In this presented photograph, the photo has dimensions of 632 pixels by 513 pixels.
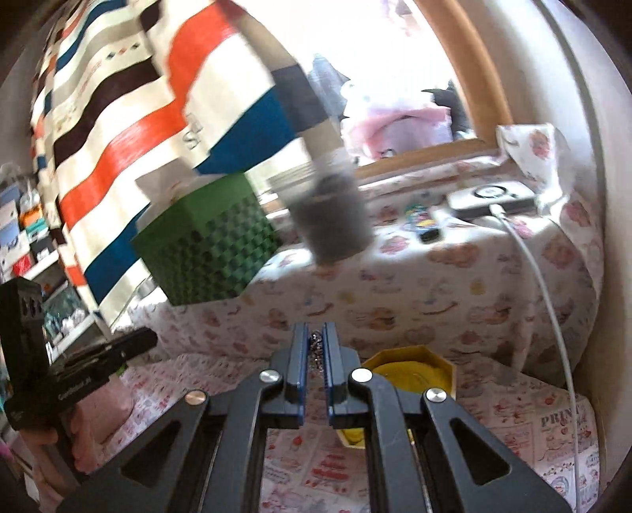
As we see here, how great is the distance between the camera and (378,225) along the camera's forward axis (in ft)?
0.925

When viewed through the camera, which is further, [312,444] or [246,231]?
[246,231]

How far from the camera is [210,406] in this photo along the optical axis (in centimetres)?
6.3

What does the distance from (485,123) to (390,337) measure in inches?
12.33

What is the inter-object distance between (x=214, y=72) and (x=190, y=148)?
21.6 centimetres

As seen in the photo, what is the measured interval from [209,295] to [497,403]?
36.2 centimetres

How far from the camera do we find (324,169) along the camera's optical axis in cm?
20.5

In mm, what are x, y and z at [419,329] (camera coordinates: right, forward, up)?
(114, 240, -69)

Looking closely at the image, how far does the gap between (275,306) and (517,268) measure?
0.884 ft

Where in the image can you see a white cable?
(541, 276)

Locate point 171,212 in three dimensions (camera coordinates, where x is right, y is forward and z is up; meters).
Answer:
(-0.160, 0.233, 0.060)

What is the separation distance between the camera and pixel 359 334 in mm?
271

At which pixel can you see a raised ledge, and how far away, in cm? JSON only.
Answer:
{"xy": [435, 284], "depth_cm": 19.8}

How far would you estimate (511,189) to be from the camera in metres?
0.180

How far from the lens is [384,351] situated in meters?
0.247

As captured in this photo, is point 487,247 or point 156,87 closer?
point 487,247

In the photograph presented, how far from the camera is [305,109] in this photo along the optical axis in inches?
7.23

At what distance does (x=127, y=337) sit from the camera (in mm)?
152

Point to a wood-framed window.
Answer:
(470, 110)

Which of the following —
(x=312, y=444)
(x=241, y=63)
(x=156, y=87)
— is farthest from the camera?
(x=156, y=87)
